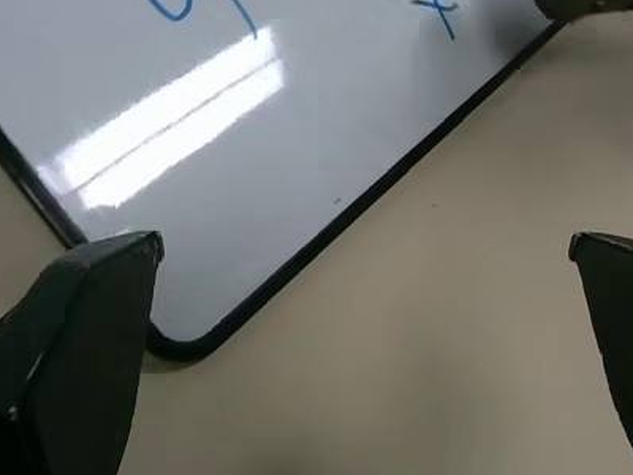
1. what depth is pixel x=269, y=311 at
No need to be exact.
About 18 centimeters.
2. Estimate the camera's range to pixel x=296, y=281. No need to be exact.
About 19 centimeters.
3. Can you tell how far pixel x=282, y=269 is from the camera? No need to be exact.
About 18 centimeters.
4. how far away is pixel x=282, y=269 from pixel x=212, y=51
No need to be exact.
About 7 centimeters.
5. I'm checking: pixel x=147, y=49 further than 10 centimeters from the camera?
Yes.
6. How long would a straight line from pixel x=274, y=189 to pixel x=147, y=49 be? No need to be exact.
About 5 centimeters.
